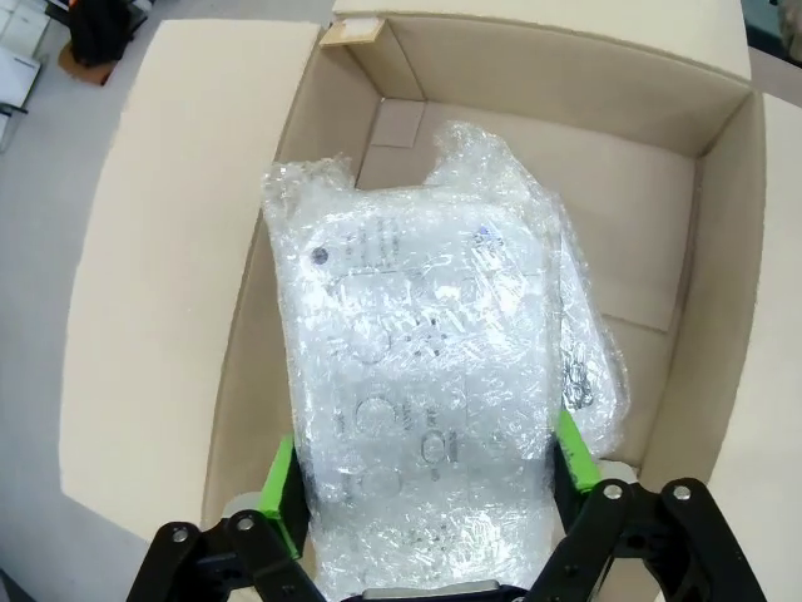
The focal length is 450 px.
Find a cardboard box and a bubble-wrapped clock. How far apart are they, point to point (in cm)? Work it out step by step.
Cardboard box: pixel (177, 250), depth: about 23.8 cm
Bubble-wrapped clock: pixel (415, 364), depth: about 11.6 cm
Difference across the image: about 14.0 cm
Depth difference = 23.8 - 11.6 = 12.2 cm
Straight-line distance = sqrt(difference across the image^2 + depth difference^2) = sqrt(14.0^2 + 12.2^2) = 18.6 cm
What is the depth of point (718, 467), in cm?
15.9
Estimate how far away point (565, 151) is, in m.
0.287
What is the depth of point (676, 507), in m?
0.083
